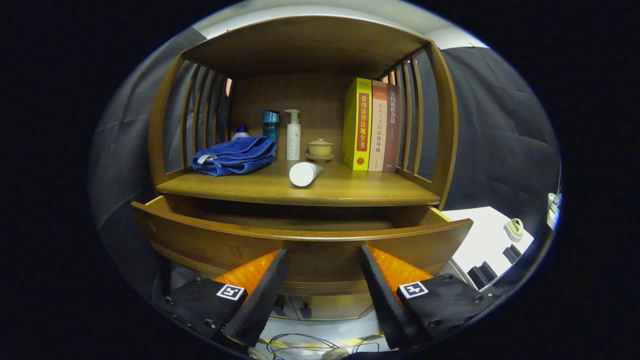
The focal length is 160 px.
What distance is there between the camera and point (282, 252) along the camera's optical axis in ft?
0.41

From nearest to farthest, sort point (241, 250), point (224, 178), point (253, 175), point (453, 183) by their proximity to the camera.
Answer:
1. point (241, 250)
2. point (224, 178)
3. point (253, 175)
4. point (453, 183)

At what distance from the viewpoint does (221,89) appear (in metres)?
0.37

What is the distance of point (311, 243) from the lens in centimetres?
13.0

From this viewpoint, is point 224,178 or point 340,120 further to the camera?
point 340,120

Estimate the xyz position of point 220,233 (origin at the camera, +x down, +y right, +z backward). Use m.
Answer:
(0.051, -0.098, -0.127)

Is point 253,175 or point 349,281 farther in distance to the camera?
point 253,175

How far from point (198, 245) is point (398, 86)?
1.797ft

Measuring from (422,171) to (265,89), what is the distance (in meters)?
1.00

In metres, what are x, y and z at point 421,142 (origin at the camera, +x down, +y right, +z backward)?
(-0.107, 0.207, -0.294)

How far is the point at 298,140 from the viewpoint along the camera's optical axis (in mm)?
514

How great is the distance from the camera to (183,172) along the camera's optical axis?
0.987ft

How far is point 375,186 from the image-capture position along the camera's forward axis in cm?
28.1

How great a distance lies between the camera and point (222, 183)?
0.26 meters

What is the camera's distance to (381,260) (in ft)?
0.36

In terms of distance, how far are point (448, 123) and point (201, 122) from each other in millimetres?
578

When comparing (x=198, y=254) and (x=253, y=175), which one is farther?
(x=253, y=175)

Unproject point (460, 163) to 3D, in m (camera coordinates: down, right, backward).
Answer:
(-0.185, 0.962, -0.842)

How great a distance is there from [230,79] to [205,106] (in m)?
0.21

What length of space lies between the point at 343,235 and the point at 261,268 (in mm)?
75

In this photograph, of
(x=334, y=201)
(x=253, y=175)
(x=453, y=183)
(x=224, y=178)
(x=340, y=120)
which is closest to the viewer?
(x=334, y=201)

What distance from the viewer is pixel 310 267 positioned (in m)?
0.14

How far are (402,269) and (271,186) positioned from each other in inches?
8.93
